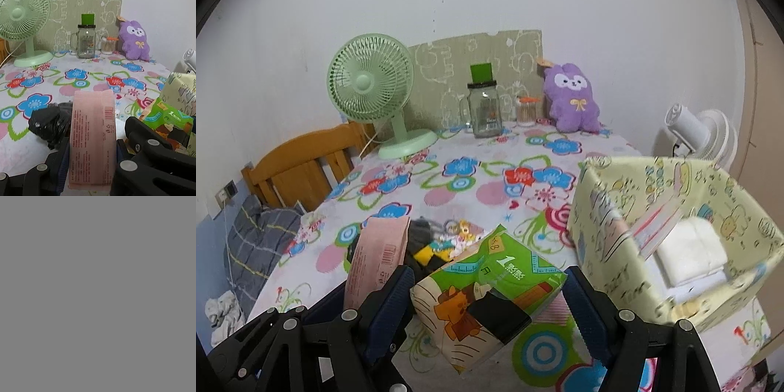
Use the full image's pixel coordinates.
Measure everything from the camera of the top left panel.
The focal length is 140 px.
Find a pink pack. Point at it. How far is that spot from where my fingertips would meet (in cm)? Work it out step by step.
Where the fingertips would meet: pixel (91, 142), depth: about 13.1 cm
Pink pack: pixel (92, 140), depth: about 10.9 cm
Ahead = object depth - fingertip depth = 10.9 - 13.1 = -2.2 cm
Right of the fingertips: about 0.1 cm
Down from the fingertips: about -0.7 cm
Total distance = sqrt(ahead^2 + right^2 + down^2) = sqrt((-2.2)^2 + 0.1^2 + (-0.7)^2) = 2.3 cm
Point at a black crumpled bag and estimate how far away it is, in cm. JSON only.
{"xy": [51, 126], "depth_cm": 18.1}
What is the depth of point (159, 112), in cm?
13.2
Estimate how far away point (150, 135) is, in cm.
8.8
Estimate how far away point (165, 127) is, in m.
0.116
